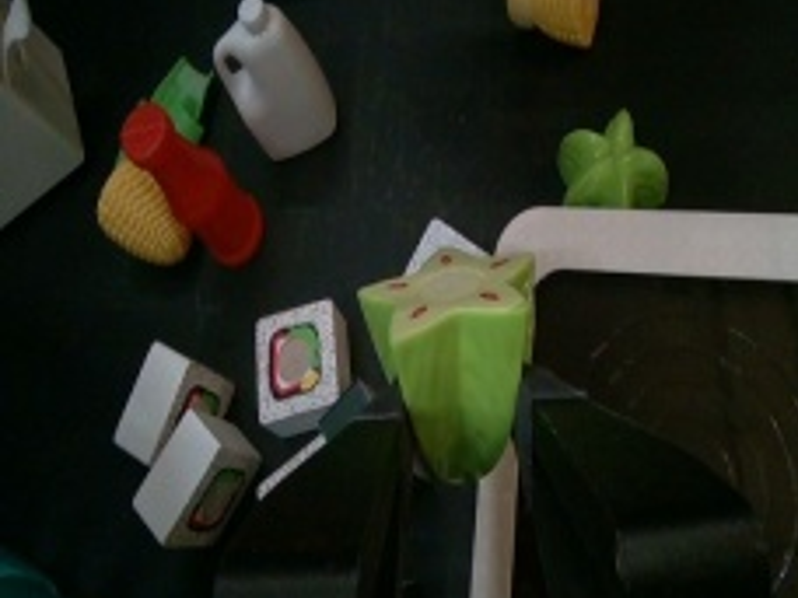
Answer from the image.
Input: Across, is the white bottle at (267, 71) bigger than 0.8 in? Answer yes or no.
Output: Yes
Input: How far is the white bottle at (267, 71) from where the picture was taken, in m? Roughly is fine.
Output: 0.23 m
